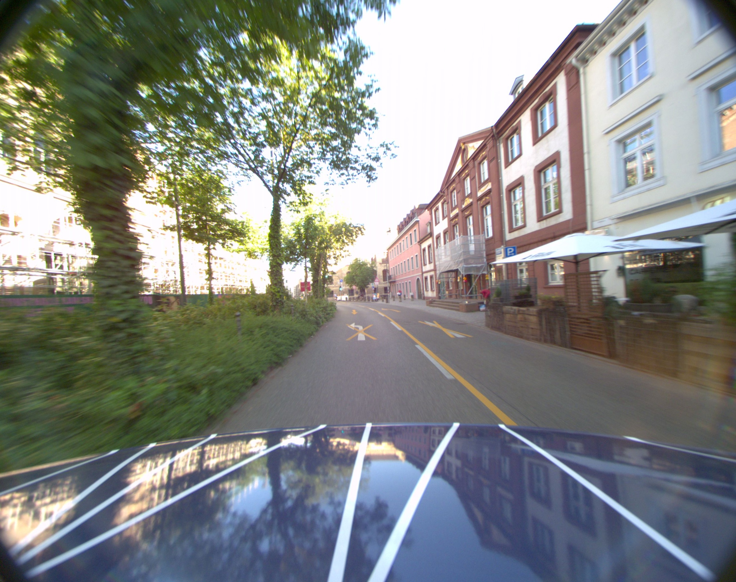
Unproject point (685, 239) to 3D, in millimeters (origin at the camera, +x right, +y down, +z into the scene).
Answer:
(5644, -967, 4614)

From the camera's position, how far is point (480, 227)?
18.4 metres

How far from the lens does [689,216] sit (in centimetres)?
720

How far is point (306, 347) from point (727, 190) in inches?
458

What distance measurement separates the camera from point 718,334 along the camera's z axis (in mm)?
3588

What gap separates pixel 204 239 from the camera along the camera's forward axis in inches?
508

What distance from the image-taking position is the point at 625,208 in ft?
29.0

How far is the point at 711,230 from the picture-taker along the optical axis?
3754 mm

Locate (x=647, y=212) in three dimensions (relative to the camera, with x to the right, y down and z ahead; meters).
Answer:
(8.53, -2.48, 7.92)

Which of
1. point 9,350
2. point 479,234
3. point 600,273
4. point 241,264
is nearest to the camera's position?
point 9,350

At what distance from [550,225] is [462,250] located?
5575 mm

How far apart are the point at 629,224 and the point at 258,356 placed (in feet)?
39.8

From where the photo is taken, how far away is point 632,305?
183 inches

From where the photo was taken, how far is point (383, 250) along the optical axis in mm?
70237

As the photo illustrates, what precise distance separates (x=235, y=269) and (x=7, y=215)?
3372 centimetres

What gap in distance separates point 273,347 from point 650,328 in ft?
23.3

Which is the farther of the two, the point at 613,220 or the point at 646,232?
the point at 613,220

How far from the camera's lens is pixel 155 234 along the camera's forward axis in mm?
28397

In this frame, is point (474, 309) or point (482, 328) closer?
point (482, 328)

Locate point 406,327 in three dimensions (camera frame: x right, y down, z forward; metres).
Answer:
(1.72, 1.58, 12.18)

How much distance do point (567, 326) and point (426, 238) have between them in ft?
87.5

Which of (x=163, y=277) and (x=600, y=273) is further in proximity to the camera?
(x=163, y=277)

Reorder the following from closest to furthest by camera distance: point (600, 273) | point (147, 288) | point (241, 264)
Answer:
point (600, 273) < point (147, 288) < point (241, 264)
